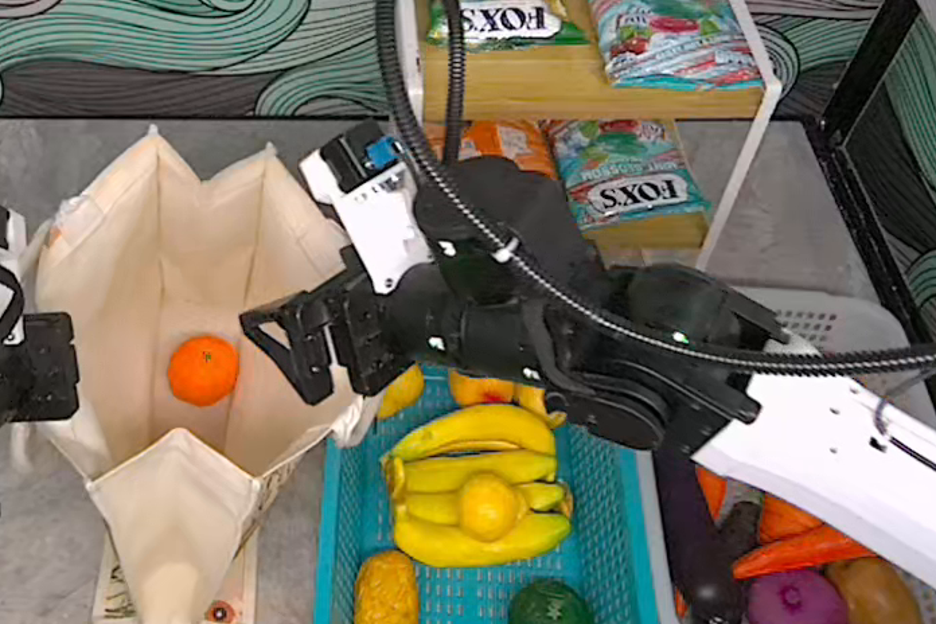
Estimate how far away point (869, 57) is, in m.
1.181
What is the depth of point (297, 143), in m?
1.312
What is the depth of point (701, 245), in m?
0.908
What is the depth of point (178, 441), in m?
0.658
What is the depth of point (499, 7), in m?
0.808
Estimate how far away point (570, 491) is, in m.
0.894
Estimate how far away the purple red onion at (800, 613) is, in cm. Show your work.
Actual size ≈ 8.2 cm
Edges: (752, 623), (848, 603)
Size in pixels = √((848 - 752)² + (623 - 603)²) = 98 px
Focal length ≈ 980 px
Depth = focal length × actual size / size in pixels = 980 × 8.2 / 98 = 82.0 cm
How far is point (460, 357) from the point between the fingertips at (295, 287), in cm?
15.8
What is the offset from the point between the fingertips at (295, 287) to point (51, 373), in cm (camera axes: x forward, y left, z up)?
-1.2, 15.8, -5.5
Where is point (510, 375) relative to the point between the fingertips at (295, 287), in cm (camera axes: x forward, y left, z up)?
-14.2, -11.7, -3.4
